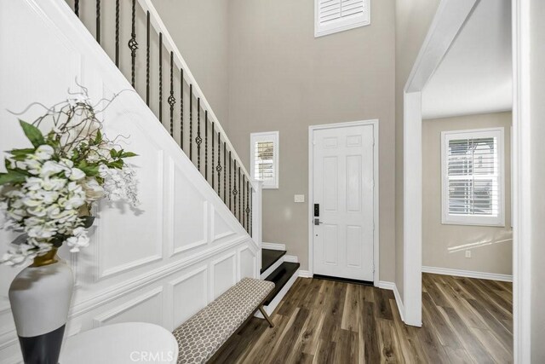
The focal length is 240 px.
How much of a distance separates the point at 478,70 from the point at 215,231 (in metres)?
3.18

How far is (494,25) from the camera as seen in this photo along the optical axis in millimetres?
1896

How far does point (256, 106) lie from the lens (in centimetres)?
395

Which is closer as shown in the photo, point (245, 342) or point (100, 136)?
point (100, 136)

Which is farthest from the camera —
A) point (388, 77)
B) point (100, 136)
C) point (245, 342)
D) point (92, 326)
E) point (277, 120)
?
point (277, 120)

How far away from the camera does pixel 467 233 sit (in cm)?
381

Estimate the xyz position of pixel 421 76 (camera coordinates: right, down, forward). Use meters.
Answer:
(1.32, -0.93, 2.10)

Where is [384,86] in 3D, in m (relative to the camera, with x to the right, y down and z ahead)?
(1.53, -1.30, 3.25)

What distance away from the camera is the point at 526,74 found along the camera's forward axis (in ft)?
2.31

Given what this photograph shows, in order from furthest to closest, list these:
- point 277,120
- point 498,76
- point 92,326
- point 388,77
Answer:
point 277,120, point 388,77, point 498,76, point 92,326

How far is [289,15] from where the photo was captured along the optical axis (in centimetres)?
378

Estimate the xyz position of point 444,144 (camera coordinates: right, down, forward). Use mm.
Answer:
(2836, -616, 3908)

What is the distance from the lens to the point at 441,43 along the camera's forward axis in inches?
63.7

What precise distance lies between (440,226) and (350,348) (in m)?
2.93

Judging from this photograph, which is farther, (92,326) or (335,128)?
(335,128)

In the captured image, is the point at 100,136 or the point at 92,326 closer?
the point at 100,136

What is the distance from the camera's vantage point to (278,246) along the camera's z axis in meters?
3.74

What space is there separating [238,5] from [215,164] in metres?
2.84

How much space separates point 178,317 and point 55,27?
177 centimetres

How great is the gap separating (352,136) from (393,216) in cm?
123

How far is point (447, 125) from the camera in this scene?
155 inches

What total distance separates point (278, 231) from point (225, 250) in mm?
1653

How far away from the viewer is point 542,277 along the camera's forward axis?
0.67 meters
